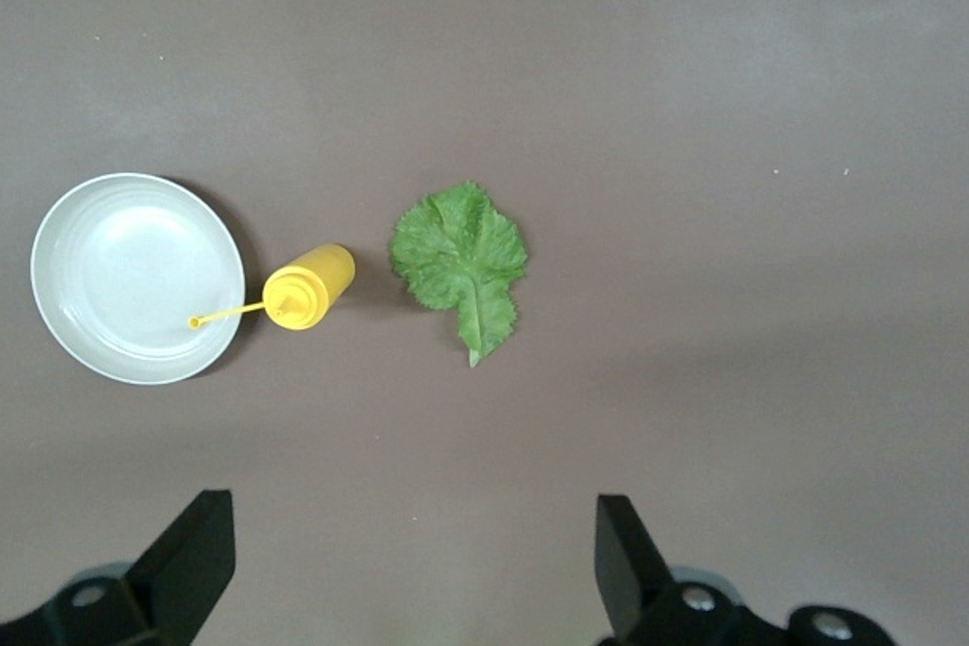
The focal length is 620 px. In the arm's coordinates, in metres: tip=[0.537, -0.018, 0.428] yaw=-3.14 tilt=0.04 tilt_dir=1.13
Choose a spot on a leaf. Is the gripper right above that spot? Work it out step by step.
Leaf: at (459, 253)
Where the gripper would land: (453, 280)
Error right in the image ≈ 0.006 m
Error up in the image ≈ 0.024 m
Image right, in the arm's axes = (cos(yaw), sin(yaw)) = (cos(-3.14), sin(-3.14)) = (-1.000, -0.002)
Image up, in the arm's axes = (-sin(yaw), cos(yaw)) = (0.002, -1.000)
Move = error right × image right + error up × image up = 0.006 × (-1.000, -0.002) + 0.024 × (0.002, -1.000) = (-0.006, -0.024) m
New position = tip + move = (0.537, -0.018) + (-0.006, -0.024) = (0.531, -0.042) m
Distance to move = √((-0.006)² + (-0.024)²) = 0.025 m
Lined up (within 0.02 m)? 0.025 ≥ 0.02, so no
